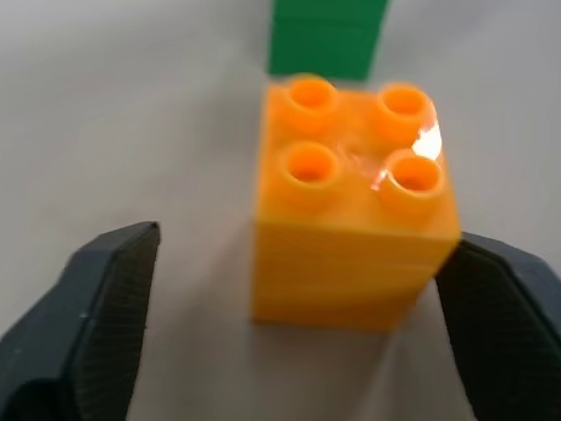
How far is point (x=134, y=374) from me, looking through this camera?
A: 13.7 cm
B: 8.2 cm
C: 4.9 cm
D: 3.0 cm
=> B
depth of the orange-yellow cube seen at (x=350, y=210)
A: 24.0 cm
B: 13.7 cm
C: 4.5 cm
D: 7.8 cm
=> D
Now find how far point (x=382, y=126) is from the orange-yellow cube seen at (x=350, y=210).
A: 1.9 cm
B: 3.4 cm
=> A
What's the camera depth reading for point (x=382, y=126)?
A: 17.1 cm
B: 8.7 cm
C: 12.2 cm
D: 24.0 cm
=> B
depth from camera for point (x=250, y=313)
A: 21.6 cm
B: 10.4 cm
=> B
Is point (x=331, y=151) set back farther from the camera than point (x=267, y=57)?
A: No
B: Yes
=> A
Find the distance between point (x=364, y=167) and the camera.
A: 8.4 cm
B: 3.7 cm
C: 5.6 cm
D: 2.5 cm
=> A
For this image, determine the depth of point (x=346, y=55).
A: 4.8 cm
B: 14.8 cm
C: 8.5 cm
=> B
